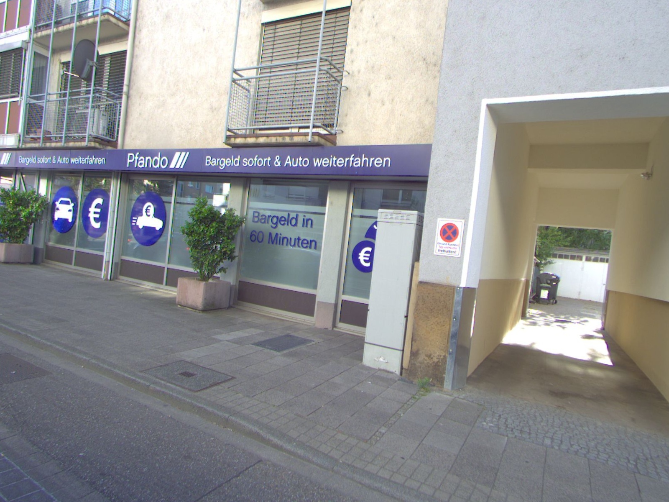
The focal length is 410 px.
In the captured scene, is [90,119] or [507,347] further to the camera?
[90,119]

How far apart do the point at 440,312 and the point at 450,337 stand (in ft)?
0.94

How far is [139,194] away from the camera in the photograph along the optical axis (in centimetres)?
1005

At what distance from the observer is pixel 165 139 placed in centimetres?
909

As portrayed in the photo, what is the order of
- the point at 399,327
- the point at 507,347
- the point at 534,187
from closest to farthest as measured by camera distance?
the point at 399,327
the point at 507,347
the point at 534,187

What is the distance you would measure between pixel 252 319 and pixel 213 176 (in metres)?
2.94

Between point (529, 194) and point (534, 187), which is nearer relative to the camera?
point (529, 194)

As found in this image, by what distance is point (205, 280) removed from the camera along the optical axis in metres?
7.57

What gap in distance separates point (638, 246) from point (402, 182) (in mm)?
5575

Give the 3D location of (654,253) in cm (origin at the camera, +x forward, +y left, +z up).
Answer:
(679, -532, -4)

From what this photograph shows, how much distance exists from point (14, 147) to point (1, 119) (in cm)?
128

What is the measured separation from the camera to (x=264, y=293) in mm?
7677

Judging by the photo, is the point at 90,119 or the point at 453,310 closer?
the point at 453,310

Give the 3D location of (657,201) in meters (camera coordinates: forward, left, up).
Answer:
(7.01, -5.53, 0.82)

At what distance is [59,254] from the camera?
1108cm

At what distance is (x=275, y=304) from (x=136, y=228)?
13.9ft

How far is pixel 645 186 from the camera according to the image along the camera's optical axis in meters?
8.25

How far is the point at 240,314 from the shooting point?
7426mm

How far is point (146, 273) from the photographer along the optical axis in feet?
30.5

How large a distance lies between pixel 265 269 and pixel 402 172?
325 cm

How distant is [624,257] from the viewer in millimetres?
9969

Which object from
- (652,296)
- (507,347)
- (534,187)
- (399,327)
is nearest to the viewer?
(399,327)

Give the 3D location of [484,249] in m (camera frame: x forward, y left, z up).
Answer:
(4.83, -1.76, 0.02)
